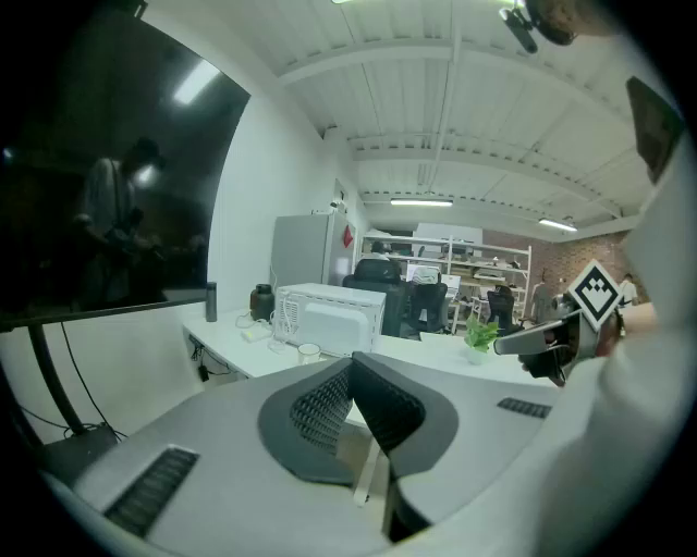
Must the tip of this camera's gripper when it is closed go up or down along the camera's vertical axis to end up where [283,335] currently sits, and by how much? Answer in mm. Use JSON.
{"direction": "down", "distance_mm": 213}

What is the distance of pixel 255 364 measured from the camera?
488mm

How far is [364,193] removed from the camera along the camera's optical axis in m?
3.675

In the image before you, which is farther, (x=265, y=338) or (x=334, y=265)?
(x=334, y=265)

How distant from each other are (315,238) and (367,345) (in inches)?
32.79

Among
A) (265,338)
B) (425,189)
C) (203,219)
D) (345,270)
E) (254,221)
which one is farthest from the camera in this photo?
(425,189)

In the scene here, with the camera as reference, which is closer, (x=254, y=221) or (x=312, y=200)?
(x=254, y=221)

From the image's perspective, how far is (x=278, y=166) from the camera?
45.16 inches

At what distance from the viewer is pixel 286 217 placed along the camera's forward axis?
1224 mm

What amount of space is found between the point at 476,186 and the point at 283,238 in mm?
3451

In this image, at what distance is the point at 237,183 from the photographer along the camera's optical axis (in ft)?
2.806

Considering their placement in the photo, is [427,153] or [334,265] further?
[427,153]

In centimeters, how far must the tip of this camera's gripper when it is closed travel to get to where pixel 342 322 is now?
47.3

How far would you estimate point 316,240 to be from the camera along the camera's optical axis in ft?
3.723

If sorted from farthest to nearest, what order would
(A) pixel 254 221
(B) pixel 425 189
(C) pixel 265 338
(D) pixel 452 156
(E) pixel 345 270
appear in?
(B) pixel 425 189, (D) pixel 452 156, (E) pixel 345 270, (A) pixel 254 221, (C) pixel 265 338

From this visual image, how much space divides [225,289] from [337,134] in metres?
2.093

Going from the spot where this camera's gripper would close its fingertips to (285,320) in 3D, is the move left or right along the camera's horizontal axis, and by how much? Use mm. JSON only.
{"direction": "left", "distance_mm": 285}

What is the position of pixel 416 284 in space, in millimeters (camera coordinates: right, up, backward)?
(858, -116, -2044)

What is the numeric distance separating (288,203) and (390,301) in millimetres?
1209

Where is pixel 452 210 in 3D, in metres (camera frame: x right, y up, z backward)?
(2.418, 1.548, -3.383)

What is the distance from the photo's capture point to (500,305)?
1.894 m

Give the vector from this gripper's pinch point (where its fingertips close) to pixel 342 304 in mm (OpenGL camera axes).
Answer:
(-37, -51, -482)

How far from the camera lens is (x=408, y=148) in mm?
1926

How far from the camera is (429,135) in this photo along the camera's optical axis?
1.574 meters

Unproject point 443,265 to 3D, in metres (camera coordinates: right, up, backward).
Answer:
(2.079, 0.215, -3.370)

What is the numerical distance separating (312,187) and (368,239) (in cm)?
227.6

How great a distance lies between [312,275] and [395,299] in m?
0.624
